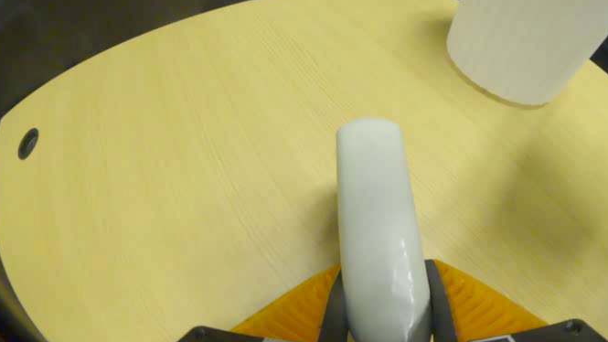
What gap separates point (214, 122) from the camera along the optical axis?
0.243 meters

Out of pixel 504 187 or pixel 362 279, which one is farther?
pixel 504 187

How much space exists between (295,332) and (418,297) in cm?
5.4

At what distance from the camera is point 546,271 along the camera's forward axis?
0.527 feet

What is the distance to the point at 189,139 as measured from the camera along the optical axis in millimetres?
236

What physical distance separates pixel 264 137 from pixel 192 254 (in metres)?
0.118

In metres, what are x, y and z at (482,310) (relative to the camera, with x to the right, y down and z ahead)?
(0.061, 0.064, 0.084)

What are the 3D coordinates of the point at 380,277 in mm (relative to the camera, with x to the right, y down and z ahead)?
(30, 53, 114)

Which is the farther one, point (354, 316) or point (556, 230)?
point (556, 230)

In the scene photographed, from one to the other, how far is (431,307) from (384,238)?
4.2 centimetres

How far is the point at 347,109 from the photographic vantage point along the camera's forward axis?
0.245m

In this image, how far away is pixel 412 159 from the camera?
0.711ft

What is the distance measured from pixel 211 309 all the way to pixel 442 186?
0.201 m

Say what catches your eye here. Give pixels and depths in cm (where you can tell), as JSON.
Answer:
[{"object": "bin", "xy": [542, 21]}, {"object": "table", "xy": [165, 158], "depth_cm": 22.8}, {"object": "grey broom handle", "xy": [378, 204], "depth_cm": 12.8}]

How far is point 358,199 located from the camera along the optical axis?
132 millimetres

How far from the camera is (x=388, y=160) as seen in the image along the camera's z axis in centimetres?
13.7

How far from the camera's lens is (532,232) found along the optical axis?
0.584ft

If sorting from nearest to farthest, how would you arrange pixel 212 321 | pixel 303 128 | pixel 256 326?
pixel 256 326
pixel 212 321
pixel 303 128
